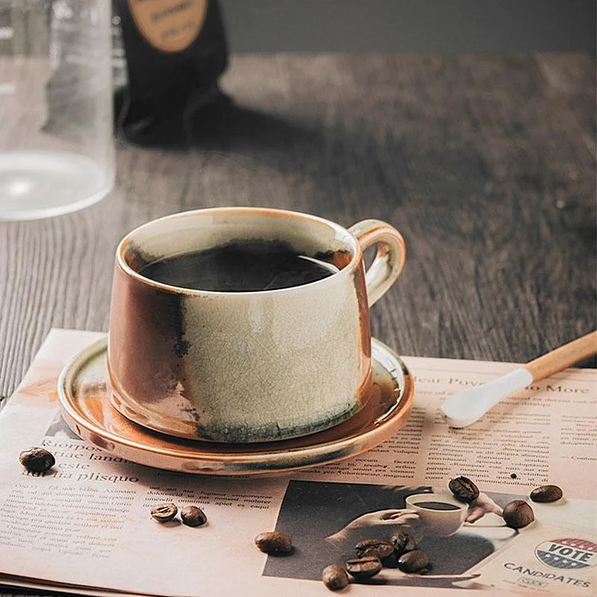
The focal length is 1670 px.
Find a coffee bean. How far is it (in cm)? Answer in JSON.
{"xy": [373, 548], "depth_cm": 61.5}
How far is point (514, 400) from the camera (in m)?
0.740
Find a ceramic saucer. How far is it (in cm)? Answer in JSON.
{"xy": [230, 457], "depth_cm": 64.3}
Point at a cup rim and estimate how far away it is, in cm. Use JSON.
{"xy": [238, 208], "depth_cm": 71.7}
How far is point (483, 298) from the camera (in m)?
0.886
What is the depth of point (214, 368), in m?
0.646
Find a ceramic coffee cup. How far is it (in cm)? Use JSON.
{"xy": [247, 329], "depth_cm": 64.3}
